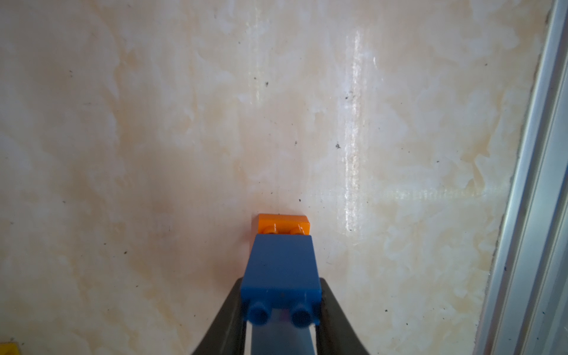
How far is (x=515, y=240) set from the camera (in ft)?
0.495

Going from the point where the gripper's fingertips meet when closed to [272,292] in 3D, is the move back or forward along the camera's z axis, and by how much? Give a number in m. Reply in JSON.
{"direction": "back", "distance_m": 0.021}

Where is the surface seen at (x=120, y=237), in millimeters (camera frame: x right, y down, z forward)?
(-100, 37, 125)

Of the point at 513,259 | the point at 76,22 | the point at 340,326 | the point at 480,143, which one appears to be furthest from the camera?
the point at 513,259

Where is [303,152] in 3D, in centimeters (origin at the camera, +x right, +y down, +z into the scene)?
(1.5, -1.2, 12.2)

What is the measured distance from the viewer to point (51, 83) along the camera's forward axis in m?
0.104

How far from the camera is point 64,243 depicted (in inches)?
4.83

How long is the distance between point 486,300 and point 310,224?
0.162m

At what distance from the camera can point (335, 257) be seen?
140 millimetres

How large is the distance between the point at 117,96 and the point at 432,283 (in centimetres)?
24.1

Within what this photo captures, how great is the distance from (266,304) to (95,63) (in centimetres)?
13.9

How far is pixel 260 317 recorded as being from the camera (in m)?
0.075

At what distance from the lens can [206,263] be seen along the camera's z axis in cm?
13.3

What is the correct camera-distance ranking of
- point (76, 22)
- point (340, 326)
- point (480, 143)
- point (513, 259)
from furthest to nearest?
1. point (513, 259)
2. point (480, 143)
3. point (76, 22)
4. point (340, 326)

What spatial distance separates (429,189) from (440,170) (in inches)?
0.52

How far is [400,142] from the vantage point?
0.126m

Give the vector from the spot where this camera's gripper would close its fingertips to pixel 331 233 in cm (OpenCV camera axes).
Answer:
(3.5, -1.2, 4.0)

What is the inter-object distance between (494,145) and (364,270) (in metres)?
0.117

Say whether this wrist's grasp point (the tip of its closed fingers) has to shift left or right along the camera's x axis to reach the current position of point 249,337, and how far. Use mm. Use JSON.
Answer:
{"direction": "left", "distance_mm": 23}

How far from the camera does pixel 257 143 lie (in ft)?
0.391

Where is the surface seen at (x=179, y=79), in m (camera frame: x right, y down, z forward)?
(-0.055, -0.048, 0.109)

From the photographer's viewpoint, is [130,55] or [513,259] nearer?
[130,55]

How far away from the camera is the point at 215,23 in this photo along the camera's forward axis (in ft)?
0.343

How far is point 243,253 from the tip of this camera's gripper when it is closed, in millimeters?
46

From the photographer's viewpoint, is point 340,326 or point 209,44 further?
point 209,44

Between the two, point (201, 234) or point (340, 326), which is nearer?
point (340, 326)

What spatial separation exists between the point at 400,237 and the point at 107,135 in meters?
0.195
